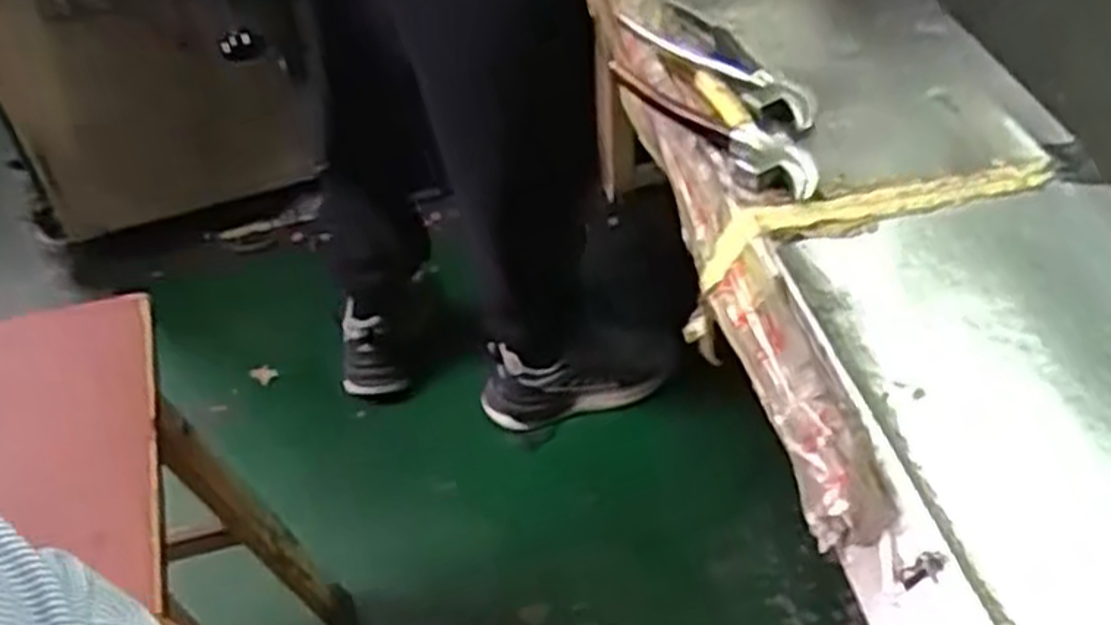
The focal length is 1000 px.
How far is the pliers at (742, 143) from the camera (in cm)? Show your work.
Edges: (614, 78), (817, 167)
Real span across the line of sight ≈ 14.2 cm
Apparent span = sqrt((817 - 614)^2 + (167 - 78)^2) = 222 px
Distance from the camera = focal length * real span / apparent span = 1000 * 14.2 / 222 = 64.0 cm
